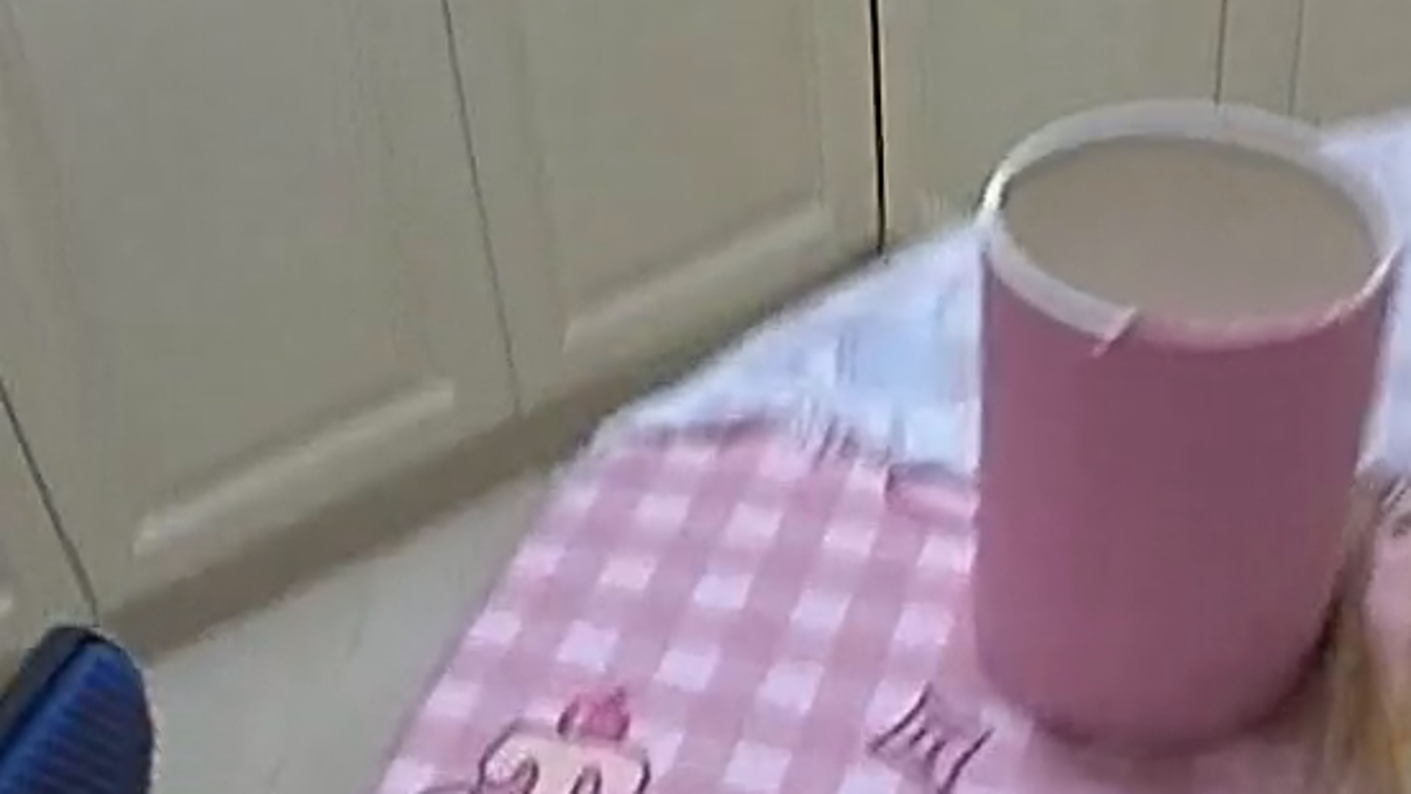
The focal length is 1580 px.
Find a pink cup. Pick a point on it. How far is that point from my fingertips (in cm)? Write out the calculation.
Where the fingertips would meet: pixel (788, 602), depth ≈ 13.1 cm
Pink cup: pixel (1125, 562), depth ≈ 29.1 cm
Forward = object depth − fingertip depth = 29.1 − 13.1 = 16.0 cm
Right of the fingertips ≈ 6.4 cm
Down from the fingertips ≈ 3.6 cm
Straight-line distance = √(forward² + right² + down²) = √(16.0² + 6.4² + 3.6²) = 17.6 cm
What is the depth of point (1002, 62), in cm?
139.0
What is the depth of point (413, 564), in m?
1.366
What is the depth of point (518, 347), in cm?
138.8
